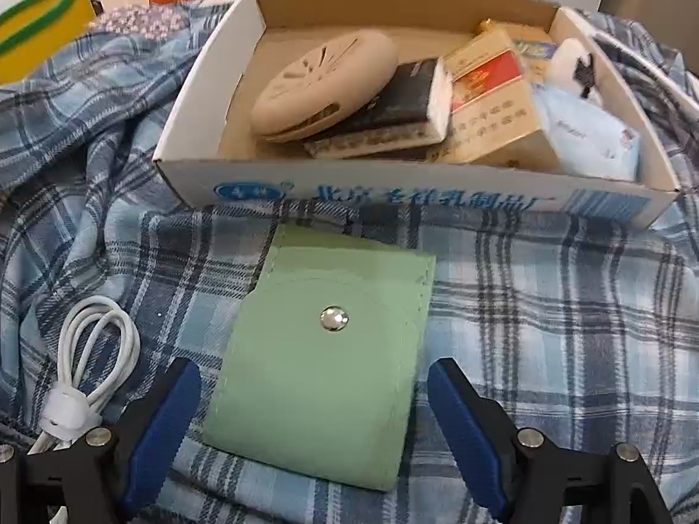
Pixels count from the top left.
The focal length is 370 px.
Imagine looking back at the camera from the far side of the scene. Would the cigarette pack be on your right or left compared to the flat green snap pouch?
left
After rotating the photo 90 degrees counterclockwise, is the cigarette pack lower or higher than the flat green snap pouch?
higher
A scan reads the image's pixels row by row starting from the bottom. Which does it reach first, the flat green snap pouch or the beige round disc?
the flat green snap pouch
